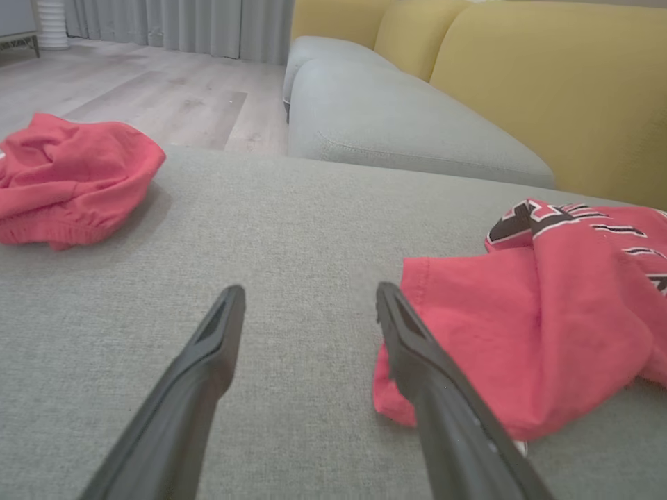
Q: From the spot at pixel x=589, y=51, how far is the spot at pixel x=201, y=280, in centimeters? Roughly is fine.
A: 99 centimeters
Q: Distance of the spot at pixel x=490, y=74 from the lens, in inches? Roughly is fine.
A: 45 inches
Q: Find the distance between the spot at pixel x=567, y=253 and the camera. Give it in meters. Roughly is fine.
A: 0.23 meters
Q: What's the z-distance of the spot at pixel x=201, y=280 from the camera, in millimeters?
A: 231 millimeters
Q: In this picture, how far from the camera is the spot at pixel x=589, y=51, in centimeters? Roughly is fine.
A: 79 centimeters
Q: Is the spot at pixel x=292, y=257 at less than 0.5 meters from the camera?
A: yes
